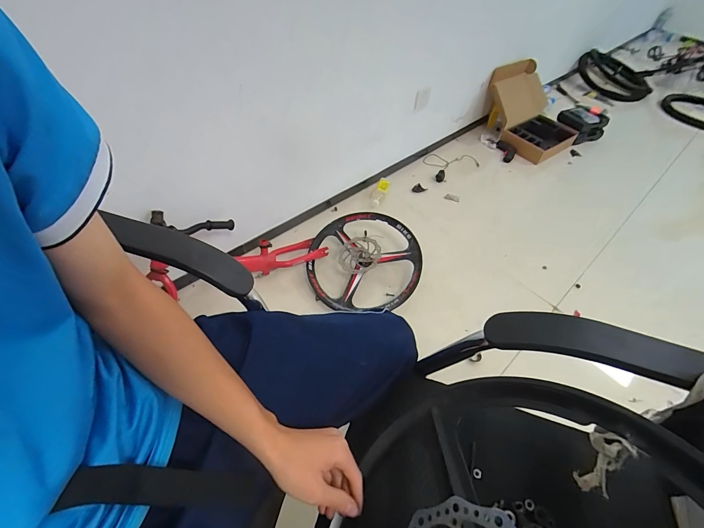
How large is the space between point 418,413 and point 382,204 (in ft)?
3.71

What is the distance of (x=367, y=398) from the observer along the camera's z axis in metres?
0.45

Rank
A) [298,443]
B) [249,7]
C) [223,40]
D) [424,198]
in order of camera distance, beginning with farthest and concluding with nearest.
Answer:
[424,198] > [223,40] > [249,7] > [298,443]

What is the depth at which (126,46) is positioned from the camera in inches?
27.79

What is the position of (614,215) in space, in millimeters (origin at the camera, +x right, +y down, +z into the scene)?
(1221, -227, 1504)

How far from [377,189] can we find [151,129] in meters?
0.90

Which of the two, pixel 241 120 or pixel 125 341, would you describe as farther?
pixel 241 120

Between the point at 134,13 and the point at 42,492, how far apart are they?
0.82m

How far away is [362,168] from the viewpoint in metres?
1.74

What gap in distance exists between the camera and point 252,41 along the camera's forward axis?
64.5 cm

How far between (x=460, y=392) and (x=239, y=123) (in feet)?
2.92

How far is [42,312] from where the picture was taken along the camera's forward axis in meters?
0.25

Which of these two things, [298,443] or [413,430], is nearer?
[298,443]

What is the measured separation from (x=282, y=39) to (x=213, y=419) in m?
0.69

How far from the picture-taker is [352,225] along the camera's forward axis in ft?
4.42

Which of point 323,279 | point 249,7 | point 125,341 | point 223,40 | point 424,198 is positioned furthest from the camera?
point 424,198

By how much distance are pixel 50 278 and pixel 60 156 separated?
9.3 cm

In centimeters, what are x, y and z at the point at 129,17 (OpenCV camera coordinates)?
(-45.2, -50.1, 65.7)

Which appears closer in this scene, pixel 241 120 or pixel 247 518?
pixel 247 518

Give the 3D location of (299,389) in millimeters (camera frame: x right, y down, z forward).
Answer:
(-69, 167, 429)

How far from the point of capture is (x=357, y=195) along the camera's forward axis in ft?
4.77

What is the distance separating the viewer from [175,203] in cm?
101.9

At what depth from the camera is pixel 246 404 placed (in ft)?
1.18
